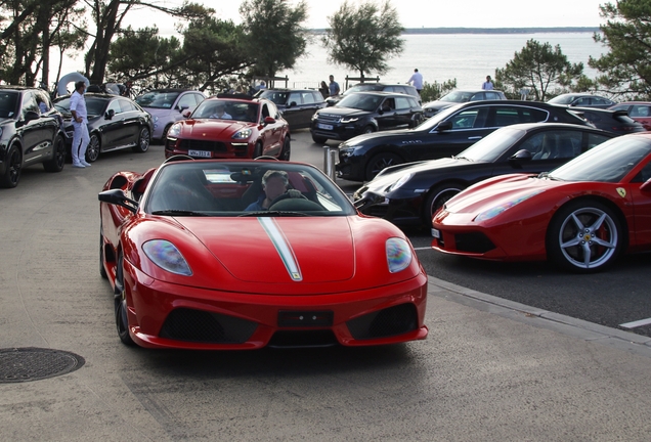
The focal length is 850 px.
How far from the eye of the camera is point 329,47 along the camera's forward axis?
172 ft

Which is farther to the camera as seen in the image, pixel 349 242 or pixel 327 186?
pixel 327 186

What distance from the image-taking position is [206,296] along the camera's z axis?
16.1 ft

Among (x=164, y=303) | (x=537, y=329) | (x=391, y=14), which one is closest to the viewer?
(x=164, y=303)

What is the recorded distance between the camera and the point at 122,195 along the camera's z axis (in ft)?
21.4

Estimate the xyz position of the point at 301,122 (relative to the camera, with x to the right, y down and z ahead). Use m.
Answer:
(-0.88, -3.62, 31.03)

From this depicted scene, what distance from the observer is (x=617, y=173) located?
8547 mm

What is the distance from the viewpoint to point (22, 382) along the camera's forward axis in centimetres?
479

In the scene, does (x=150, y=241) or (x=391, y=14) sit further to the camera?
(x=391, y=14)

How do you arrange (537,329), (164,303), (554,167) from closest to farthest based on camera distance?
(164,303), (537,329), (554,167)

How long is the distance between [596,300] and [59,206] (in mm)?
8687

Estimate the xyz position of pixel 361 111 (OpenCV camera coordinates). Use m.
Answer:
(1.05, -3.17, 24.38)

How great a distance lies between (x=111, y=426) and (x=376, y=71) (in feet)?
164

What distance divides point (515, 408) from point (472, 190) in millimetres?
5065

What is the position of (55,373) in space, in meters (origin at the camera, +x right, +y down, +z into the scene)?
(-1.57, 0.89, 4.95)

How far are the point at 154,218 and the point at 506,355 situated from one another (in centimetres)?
257

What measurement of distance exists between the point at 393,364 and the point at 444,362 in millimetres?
331

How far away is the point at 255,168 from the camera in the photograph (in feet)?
22.3

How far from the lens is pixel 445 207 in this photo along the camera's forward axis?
9266 mm

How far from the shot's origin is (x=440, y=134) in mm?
14477

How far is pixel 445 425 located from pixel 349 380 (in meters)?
0.85

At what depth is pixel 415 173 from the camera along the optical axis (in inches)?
434

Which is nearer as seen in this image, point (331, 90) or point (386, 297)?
point (386, 297)
